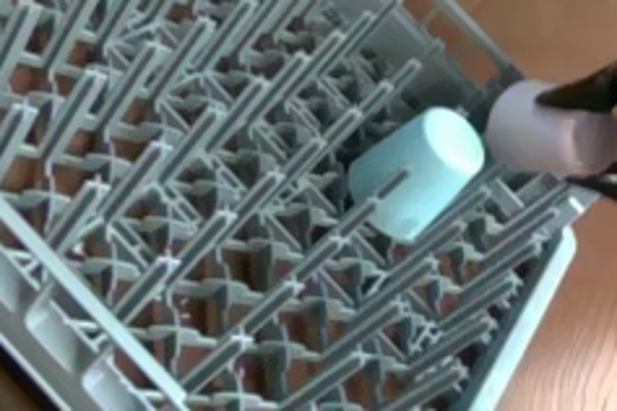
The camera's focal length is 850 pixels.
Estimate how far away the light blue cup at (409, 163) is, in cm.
61.1
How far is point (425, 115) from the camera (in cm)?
59.8
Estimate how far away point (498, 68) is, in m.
0.75
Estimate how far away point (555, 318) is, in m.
0.76
